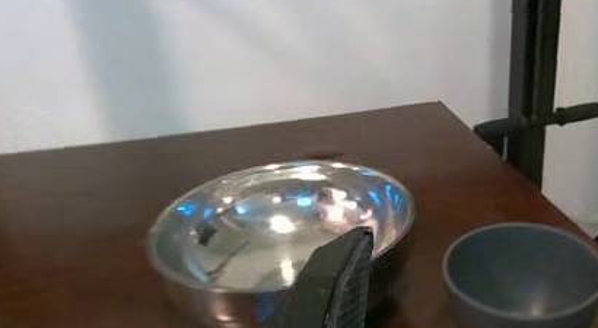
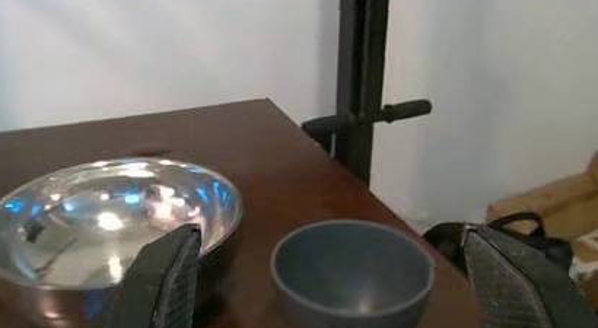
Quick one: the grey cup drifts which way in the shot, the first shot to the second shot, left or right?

left

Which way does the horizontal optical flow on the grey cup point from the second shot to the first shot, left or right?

right

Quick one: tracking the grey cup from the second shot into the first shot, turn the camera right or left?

right

